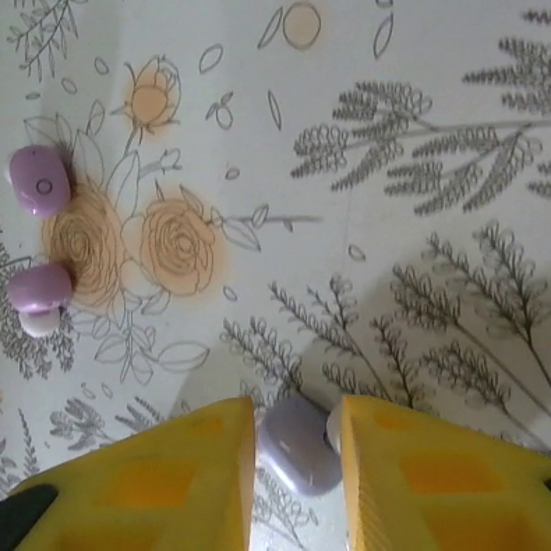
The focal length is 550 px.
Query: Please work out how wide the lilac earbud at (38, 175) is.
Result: 15 millimetres.
